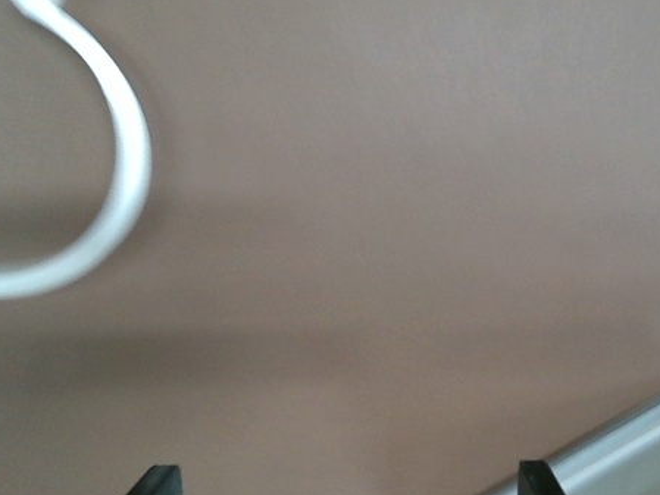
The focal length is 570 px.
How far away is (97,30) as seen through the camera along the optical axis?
0.321 m

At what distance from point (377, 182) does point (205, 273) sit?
0.119m

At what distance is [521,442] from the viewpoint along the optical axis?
408 millimetres

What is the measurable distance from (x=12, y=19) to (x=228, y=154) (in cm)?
12.7

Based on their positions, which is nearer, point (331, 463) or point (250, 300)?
point (250, 300)

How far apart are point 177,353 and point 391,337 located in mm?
137

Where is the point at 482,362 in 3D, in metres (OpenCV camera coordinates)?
(0.107, 0.080, 0.389)

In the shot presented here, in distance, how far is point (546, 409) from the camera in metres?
0.403

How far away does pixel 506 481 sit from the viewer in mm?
413

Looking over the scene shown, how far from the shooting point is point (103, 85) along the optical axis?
314 mm

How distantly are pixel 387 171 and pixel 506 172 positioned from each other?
0.079 metres

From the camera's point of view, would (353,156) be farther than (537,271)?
No

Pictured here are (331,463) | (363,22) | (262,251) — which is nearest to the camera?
(363,22)

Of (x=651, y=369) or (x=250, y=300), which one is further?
(x=651, y=369)

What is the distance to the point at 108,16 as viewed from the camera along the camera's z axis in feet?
1.050

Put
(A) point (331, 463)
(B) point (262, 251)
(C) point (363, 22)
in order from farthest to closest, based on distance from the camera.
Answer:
1. (A) point (331, 463)
2. (B) point (262, 251)
3. (C) point (363, 22)

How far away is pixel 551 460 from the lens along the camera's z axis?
0.405 meters

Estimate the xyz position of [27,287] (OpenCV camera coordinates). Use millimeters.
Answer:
(-169, 22, 335)

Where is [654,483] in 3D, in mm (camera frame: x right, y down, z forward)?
(233, 171, 382)

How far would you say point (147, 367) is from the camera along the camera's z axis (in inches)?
14.42

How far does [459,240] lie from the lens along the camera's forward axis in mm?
368

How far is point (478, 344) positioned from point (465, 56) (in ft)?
0.623

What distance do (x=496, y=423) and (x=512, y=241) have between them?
13.6cm
